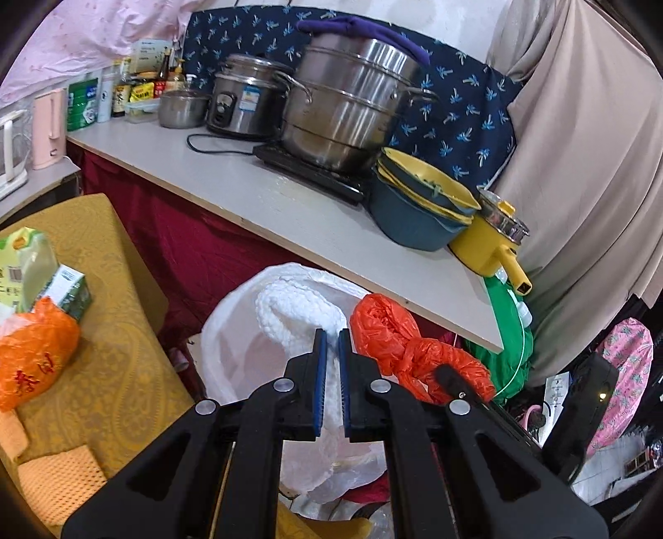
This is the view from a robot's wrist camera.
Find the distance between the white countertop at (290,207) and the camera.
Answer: 17.5 inches
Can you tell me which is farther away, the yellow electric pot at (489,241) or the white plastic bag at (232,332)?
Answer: The yellow electric pot
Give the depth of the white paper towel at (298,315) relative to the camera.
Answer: 5.7 inches
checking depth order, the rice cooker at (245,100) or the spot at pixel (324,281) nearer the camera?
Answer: The spot at pixel (324,281)
